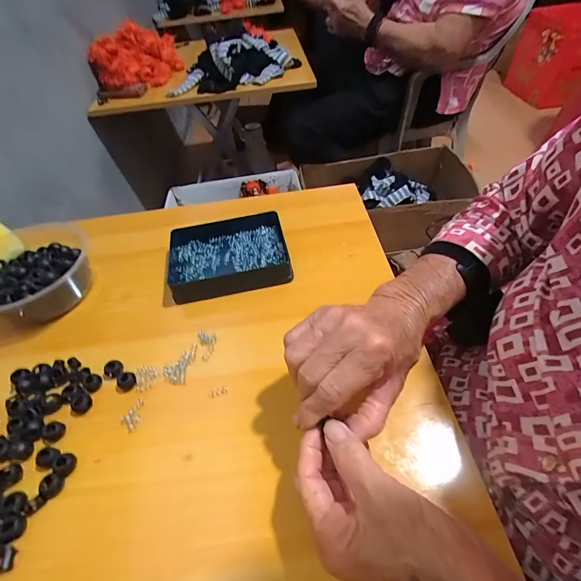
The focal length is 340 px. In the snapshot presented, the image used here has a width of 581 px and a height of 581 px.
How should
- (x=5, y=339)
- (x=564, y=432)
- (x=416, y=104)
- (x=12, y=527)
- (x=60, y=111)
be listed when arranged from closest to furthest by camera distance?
(x=564, y=432) → (x=12, y=527) → (x=5, y=339) → (x=60, y=111) → (x=416, y=104)

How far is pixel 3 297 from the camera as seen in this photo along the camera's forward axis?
1.185 ft

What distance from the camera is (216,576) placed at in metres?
0.237

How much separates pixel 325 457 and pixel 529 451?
13.9 cm

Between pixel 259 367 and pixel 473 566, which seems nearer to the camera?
pixel 473 566

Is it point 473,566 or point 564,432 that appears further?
point 564,432

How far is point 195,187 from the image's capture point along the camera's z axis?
1020mm

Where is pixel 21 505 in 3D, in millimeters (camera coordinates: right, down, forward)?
(-217, 174, 273)

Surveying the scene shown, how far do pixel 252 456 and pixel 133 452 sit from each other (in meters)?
0.105

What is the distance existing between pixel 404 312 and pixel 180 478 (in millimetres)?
229

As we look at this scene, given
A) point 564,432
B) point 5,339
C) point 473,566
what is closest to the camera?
point 473,566

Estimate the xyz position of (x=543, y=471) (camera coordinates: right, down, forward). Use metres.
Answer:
(0.163, 0.117, 0.219)

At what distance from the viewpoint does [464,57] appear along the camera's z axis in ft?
2.879

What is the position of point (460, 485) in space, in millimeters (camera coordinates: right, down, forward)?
(133, 153, 266)

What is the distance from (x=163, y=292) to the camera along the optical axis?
1.388 feet

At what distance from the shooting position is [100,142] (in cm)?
95.4

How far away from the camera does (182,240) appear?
466 mm

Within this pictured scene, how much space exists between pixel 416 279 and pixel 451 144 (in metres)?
1.038

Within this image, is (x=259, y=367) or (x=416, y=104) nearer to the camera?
(x=259, y=367)

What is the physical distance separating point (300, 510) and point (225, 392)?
0.394 feet

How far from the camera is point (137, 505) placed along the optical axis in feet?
0.881

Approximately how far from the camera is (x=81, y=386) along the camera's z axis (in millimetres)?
341

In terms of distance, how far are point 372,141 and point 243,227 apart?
0.790 meters
